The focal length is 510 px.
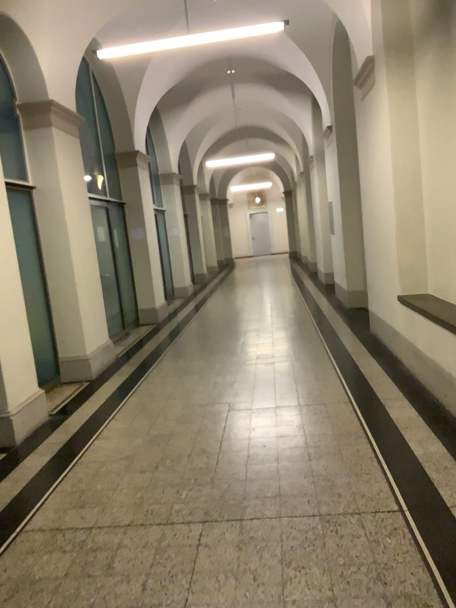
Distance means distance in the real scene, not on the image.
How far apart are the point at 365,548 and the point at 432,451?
1.07m

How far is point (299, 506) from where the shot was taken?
2.70 meters

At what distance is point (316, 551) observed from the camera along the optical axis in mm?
2326

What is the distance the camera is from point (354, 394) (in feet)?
14.1

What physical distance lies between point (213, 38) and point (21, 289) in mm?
2616

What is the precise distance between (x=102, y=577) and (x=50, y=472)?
50.2 inches

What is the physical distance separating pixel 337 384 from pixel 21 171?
11.3 ft

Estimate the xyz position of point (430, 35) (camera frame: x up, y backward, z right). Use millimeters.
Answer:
(2071, -4031, 1606)

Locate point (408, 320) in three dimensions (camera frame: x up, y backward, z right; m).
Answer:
(-0.21, -4.57, 1.63)

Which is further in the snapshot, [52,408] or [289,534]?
[52,408]

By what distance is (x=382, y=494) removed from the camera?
2.74 meters

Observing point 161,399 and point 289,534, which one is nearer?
point 289,534

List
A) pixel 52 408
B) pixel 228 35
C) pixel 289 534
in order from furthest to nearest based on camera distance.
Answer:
pixel 52 408 → pixel 228 35 → pixel 289 534

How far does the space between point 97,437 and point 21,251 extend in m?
1.80

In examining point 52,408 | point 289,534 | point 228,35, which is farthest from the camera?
point 52,408

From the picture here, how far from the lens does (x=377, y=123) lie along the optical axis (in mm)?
4906

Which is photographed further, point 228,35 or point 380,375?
point 380,375

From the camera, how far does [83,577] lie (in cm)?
231

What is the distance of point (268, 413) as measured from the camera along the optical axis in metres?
4.08

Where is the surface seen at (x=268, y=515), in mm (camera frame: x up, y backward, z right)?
(-1130, -2641, 215)

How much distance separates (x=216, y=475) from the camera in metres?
3.12

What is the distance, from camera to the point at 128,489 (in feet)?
10.0

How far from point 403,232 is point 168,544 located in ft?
11.9
